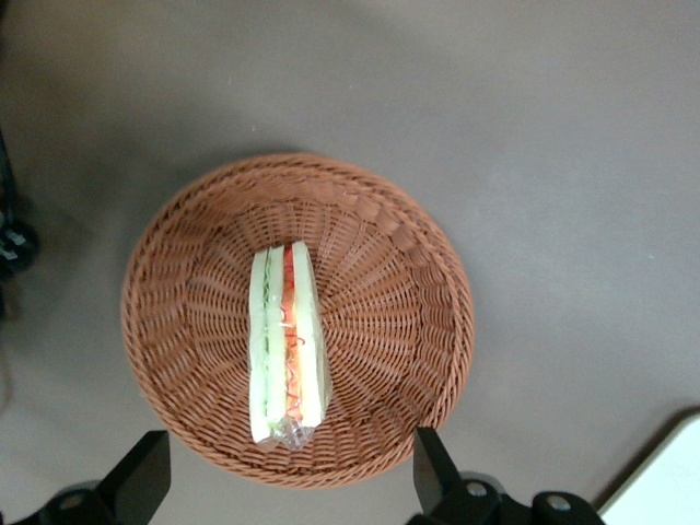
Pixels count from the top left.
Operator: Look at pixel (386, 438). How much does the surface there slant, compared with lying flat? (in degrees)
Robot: 60°
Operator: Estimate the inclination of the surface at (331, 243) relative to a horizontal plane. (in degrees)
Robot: 4°
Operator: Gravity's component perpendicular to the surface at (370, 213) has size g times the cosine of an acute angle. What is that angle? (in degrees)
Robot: 62°
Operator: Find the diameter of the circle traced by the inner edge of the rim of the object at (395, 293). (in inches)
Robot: 10.9 inches
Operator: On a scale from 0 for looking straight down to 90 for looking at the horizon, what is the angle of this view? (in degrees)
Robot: 12°
